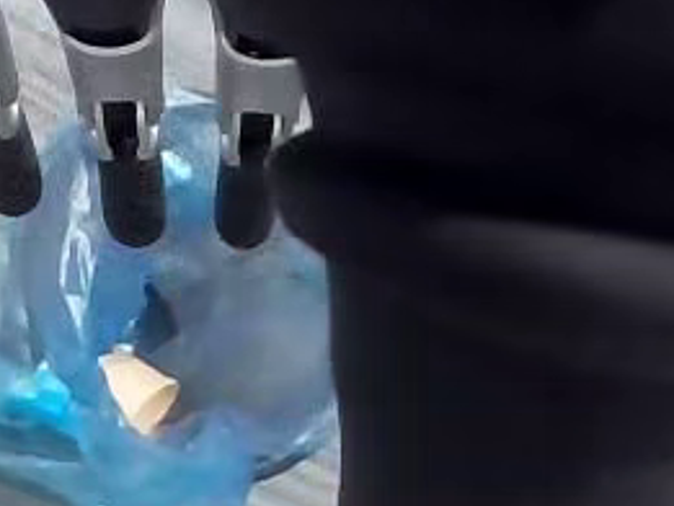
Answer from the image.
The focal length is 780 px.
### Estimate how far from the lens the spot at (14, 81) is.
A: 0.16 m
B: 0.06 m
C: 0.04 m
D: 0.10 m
A

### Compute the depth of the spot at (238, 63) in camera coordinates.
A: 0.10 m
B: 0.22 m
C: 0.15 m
C

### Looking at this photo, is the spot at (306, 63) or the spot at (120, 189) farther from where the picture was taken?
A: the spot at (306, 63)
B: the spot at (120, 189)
B

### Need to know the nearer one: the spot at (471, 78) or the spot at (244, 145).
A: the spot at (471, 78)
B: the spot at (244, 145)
A

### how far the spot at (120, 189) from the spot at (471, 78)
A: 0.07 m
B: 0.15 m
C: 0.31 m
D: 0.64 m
B

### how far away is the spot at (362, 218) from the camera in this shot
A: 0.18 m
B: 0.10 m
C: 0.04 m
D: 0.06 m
D

